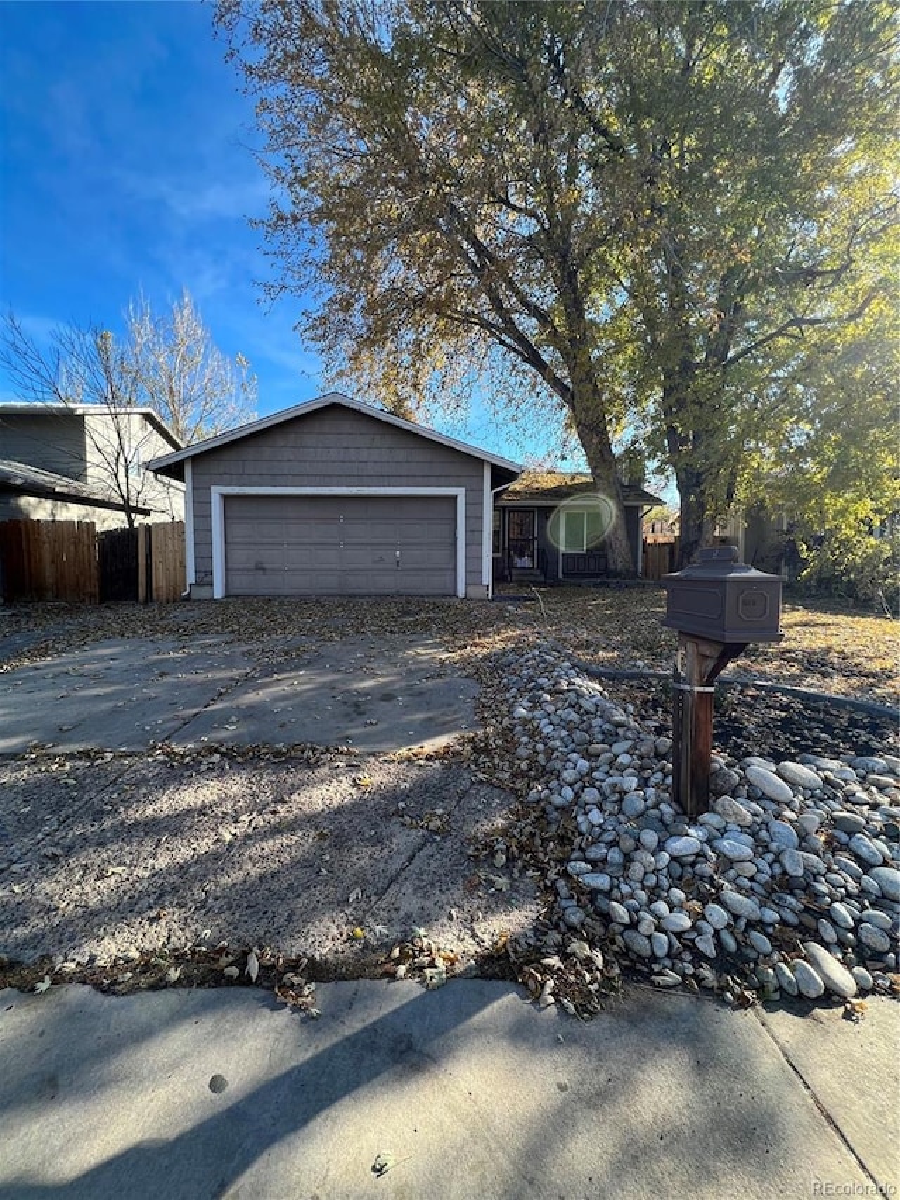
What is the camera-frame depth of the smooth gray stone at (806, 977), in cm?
189.3
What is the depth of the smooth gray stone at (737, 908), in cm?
214.3
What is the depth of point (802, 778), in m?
2.777
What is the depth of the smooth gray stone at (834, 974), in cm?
192.6
